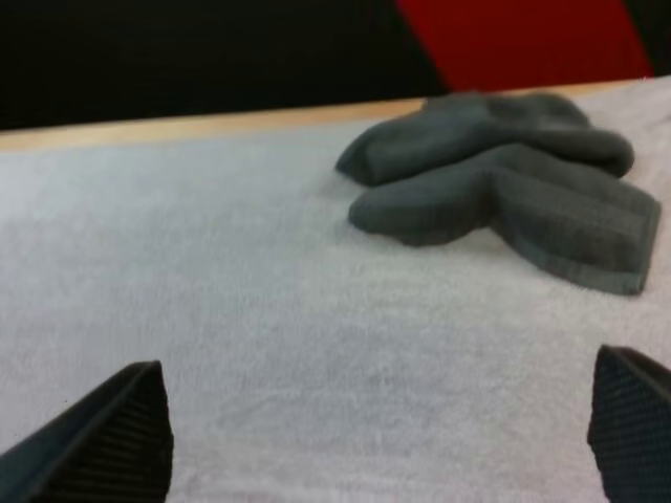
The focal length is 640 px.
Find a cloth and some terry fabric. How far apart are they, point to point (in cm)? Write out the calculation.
Cloth: at (343, 366), depth ≈ 51.6 cm
Terry fabric: at (457, 126), depth ≈ 58.0 cm
Offset in the image plane ≈ 23.2 cm
Depth offset = 58.0 - 51.6 = 6.4 cm
Straight-line distance = sqrt(offset in the image plane^2 + depth offset^2) = sqrt(23.2^2 + 6.4^2) = 24.1 cm
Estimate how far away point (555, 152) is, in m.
0.549
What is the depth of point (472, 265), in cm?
55.5
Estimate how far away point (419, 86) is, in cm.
100.3
